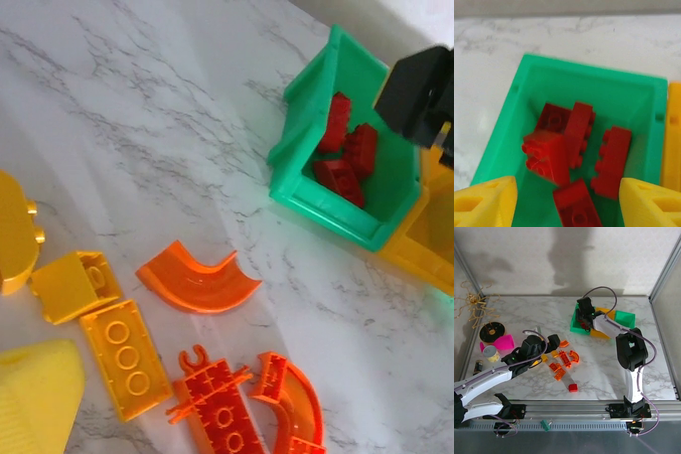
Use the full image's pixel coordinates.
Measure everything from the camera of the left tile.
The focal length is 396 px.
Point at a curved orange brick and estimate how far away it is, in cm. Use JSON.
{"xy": [197, 287], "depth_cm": 26.9}
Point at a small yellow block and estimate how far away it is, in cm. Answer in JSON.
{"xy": [70, 287], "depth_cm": 21.4}
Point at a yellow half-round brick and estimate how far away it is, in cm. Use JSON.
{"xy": [1, 237], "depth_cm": 19.7}
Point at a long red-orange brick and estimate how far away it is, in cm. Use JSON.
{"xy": [222, 418], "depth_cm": 24.2}
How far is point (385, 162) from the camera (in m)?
0.401
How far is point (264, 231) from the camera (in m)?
0.337
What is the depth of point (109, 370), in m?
0.224
